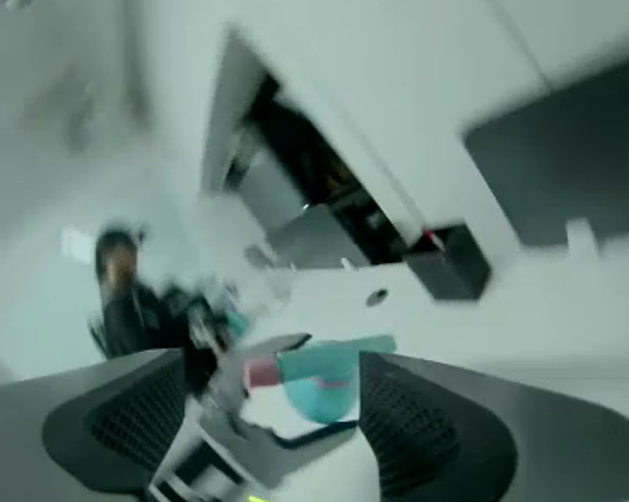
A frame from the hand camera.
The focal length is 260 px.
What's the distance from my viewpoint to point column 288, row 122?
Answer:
approximately 149.3 centimetres
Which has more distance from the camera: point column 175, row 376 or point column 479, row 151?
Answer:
point column 479, row 151
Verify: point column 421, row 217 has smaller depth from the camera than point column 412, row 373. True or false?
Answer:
false
